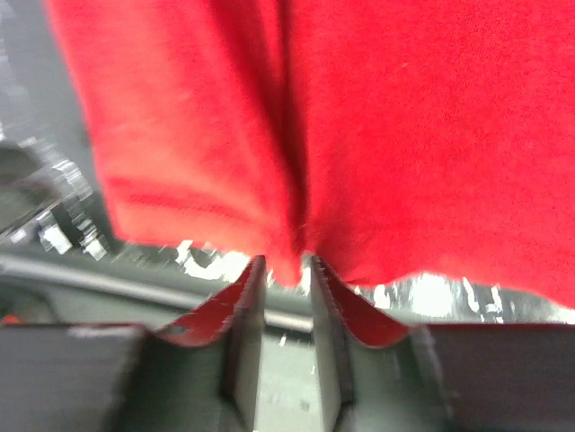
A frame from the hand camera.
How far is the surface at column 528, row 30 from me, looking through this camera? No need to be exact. 102 mm
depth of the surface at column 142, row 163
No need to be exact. 178 mm
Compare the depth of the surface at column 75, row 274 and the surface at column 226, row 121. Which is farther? the surface at column 75, row 274
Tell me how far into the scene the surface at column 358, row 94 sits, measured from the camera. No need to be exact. 124 mm
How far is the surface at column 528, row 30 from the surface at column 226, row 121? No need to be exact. 107 mm
